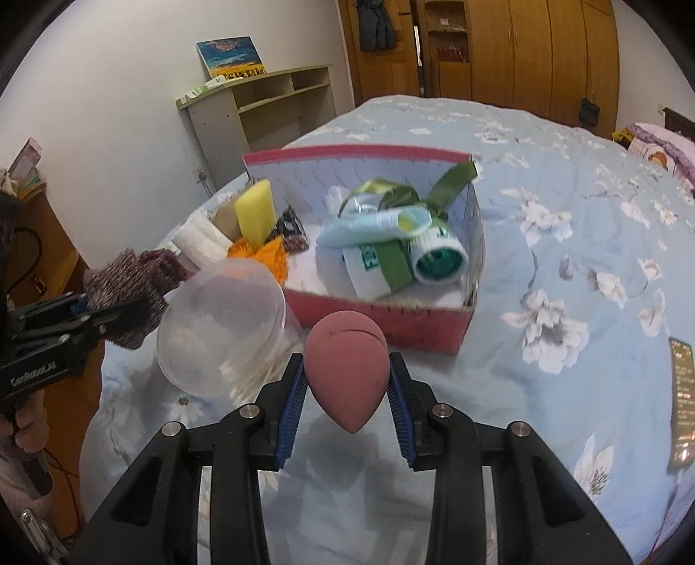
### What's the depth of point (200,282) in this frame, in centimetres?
16.1 cm

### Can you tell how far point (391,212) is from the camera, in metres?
0.168 m

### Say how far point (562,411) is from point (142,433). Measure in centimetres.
34.1 cm

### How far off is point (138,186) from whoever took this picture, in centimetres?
96.3 cm

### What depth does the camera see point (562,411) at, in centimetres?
12.8 cm

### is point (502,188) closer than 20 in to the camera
yes

